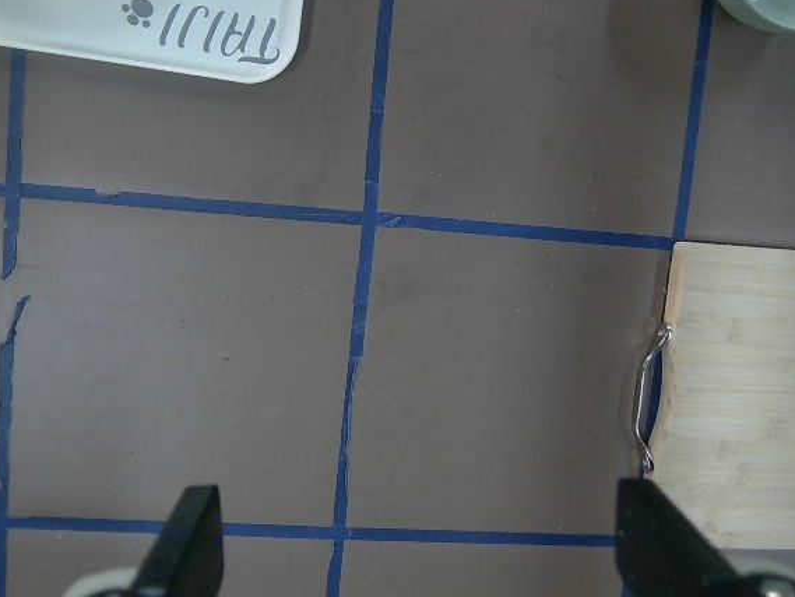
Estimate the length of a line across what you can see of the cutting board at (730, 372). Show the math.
True size ~ 23.9 cm
Opposite edges: (730, 246), (730, 547)
Apparent size = 547 - 246 = 301 px
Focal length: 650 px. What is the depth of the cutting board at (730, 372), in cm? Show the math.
Distance from the camera = focal length * true size / apparent size = 650 * 23.9 / 301 = 51.6 cm
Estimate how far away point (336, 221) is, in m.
0.465
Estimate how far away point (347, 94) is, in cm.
45.6
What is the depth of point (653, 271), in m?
0.493
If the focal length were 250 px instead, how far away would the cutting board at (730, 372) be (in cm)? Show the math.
Distance from the camera = focal length * true size / apparent size = 250 * 23.9 / 301 = 19.9 cm
